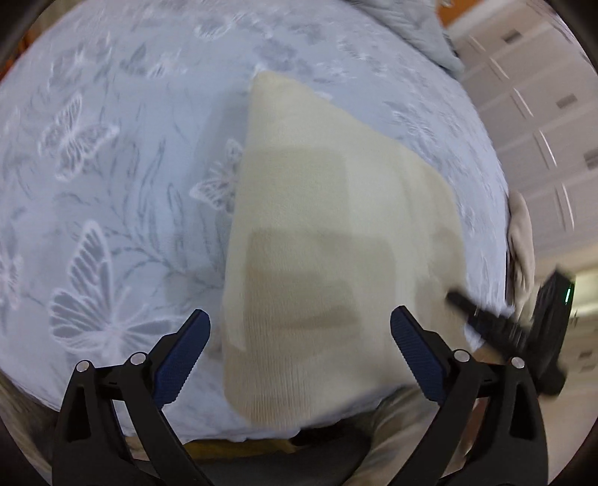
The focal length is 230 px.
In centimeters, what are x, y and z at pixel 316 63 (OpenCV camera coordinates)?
(2.9, -28.8, 28.5)

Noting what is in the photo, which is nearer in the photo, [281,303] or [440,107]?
[281,303]

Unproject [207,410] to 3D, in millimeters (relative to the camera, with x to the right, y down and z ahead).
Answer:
(-74, 135, 141)

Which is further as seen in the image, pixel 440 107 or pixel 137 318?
pixel 440 107

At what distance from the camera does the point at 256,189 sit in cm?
14.2

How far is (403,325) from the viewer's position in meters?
0.097

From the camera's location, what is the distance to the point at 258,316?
4.91 inches

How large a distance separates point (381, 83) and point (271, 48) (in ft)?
0.747

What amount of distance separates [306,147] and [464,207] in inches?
15.48

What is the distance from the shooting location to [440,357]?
0.066m

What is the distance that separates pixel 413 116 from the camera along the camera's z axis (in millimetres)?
367

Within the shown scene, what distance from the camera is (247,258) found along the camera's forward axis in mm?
131

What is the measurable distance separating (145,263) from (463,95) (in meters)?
1.350

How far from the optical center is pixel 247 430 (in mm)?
154

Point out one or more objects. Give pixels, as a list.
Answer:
- cream knitted garment (329,239)
- pale blue butterfly-print sheet (93,187)

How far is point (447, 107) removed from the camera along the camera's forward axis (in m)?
0.511

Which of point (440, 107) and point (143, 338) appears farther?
point (440, 107)

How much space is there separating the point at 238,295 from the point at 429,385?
0.107 meters
